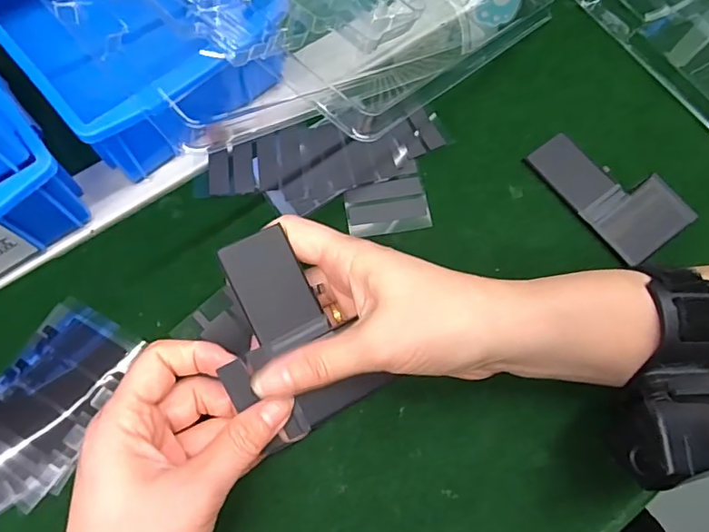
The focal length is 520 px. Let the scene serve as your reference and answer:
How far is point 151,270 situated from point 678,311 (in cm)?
27.1

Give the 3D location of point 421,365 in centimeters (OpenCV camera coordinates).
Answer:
(2.8, 4.1, 21.5)

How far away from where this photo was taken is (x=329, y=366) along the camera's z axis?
223mm

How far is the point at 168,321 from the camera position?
29.5cm

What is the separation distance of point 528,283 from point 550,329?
0.076 ft

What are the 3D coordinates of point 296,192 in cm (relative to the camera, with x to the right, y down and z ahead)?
(-3.6, -4.6, 32.2)

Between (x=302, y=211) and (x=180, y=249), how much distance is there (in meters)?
0.076

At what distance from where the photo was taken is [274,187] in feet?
1.060

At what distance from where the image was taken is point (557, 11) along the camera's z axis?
1.237 ft

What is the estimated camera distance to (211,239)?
0.313 meters

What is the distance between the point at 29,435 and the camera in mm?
274

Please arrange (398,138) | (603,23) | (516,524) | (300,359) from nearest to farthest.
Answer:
(300,359) → (516,524) → (398,138) → (603,23)

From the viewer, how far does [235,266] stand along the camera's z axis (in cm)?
24.7

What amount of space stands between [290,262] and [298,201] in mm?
77

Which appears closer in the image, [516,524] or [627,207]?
[516,524]

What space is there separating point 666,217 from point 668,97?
100 millimetres

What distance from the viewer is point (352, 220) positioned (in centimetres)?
31.8

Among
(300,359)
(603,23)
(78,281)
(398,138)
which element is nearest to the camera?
(300,359)

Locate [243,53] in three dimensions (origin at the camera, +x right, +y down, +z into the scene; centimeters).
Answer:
(-6.2, -11.8, 29.0)

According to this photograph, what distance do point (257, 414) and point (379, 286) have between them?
0.263 ft

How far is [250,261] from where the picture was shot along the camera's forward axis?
0.249 m

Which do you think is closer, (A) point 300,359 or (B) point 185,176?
(A) point 300,359

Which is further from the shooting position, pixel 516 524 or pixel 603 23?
pixel 603 23
